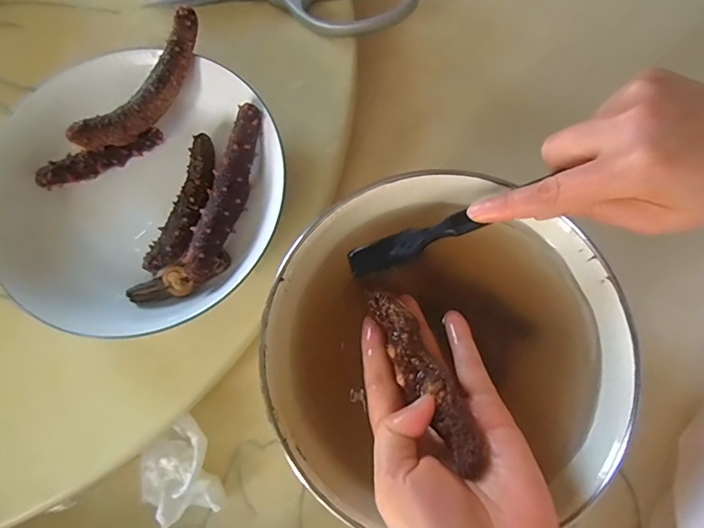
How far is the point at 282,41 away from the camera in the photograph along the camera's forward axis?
1.109ft

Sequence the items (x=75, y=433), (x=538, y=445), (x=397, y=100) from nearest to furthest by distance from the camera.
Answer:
1. (x=538, y=445)
2. (x=75, y=433)
3. (x=397, y=100)

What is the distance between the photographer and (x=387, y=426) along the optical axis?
0.234 m

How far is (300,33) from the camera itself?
0.340 meters

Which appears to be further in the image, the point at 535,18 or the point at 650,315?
the point at 535,18

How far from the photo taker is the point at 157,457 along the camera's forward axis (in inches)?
12.21

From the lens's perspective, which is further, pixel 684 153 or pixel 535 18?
pixel 535 18

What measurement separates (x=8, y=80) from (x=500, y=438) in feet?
1.368

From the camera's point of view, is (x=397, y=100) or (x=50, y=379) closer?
(x=50, y=379)

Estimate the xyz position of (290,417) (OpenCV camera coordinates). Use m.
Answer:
(-0.034, 0.084, 0.256)

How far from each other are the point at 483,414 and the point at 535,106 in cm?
24.6

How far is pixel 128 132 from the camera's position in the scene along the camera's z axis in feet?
0.971

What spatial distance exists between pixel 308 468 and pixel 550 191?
19.1 centimetres

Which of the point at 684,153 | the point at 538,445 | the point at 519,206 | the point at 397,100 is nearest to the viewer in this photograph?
the point at 684,153

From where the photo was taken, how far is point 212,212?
0.934 feet

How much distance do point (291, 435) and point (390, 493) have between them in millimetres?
64

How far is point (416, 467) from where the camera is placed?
0.220m

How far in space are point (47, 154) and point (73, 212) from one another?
0.040 m

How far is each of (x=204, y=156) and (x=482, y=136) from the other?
20.9cm

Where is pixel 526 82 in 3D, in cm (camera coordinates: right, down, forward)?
(14.2, -14.8, 36.6)

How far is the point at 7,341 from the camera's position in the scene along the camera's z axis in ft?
1.027

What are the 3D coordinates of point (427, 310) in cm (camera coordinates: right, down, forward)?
(5.2, 3.2, 31.6)

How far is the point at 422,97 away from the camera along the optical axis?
1.201 ft
